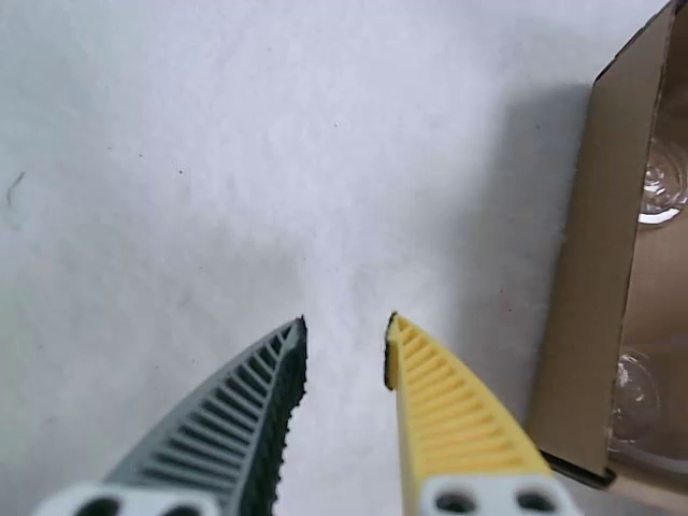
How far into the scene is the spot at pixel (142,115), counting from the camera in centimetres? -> Roughly 18.7 centimetres from the viewpoint.
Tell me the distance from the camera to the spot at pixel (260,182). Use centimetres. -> Roughly 18.3 centimetres from the viewpoint.
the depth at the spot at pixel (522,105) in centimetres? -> The spot at pixel (522,105) sits about 19.2 centimetres away.
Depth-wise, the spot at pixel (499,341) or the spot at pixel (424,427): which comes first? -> The spot at pixel (424,427).
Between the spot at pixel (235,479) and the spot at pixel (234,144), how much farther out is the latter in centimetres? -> It's 10.8 centimetres deeper.
